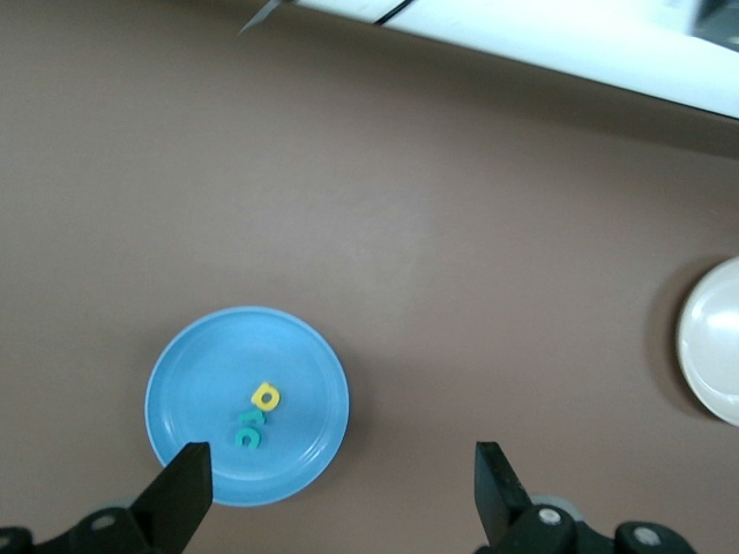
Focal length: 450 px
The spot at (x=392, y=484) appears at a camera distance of 481 millimetres.
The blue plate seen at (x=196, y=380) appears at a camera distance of 451 millimetres.
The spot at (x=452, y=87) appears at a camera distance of 491 millimetres.
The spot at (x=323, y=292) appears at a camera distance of 474 millimetres.
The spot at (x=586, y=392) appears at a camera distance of 506 millimetres.
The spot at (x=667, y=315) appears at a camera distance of 519 millimetres.
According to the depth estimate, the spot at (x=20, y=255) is 440 millimetres from the camera.
